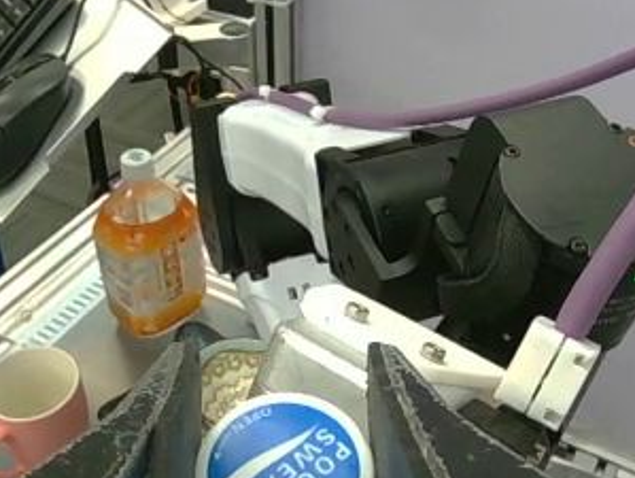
Of point (372, 49) and point (100, 453), the more remote from the camera is point (372, 49).
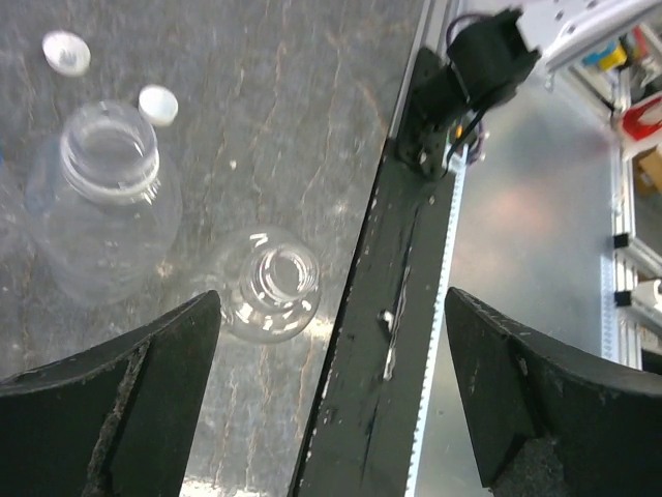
Of point (642, 119) and point (456, 314), the more remote from the camera is point (642, 119).
